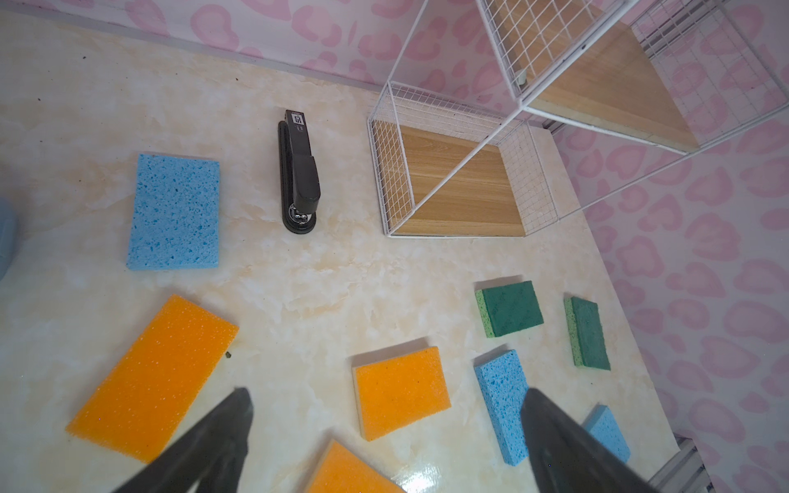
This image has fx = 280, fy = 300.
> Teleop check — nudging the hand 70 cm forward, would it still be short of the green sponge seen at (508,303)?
no
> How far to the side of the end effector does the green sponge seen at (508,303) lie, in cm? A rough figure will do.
20 cm right, roughly.
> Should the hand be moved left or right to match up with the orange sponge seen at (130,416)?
Left for the orange sponge seen at (130,416).
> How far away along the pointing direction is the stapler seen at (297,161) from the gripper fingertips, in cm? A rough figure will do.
Approx. 27 cm.
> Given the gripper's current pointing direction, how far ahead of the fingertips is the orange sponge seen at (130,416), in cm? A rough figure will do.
Approx. 9 cm.
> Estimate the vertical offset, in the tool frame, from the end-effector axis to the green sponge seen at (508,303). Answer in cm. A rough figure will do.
It's 19 cm down.
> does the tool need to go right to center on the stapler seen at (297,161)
no
